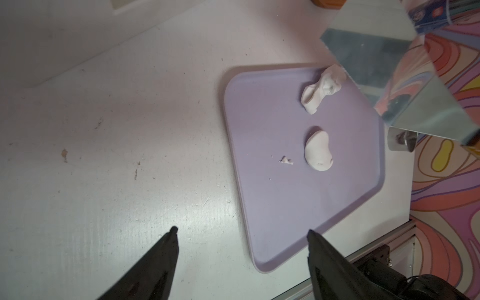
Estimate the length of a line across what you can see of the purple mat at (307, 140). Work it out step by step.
Physical size ≈ 27.6 cm
Edge pixels: (294, 68), (324, 232)
Size in pixels = √((324 − 294)² + (232 − 68)²) = 167 px
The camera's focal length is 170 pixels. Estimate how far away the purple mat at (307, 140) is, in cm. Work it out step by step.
Distance from the camera = focal length × physical size ÷ size in pixels = 170 × 27.6 ÷ 167 = 28.1 cm
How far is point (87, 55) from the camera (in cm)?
14.0
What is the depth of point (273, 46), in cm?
23.6
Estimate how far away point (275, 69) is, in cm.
23.6
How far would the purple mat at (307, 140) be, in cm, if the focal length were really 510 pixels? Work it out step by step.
Distance from the camera = focal length × physical size ÷ size in pixels = 510 × 27.6 ÷ 167 = 84.3 cm
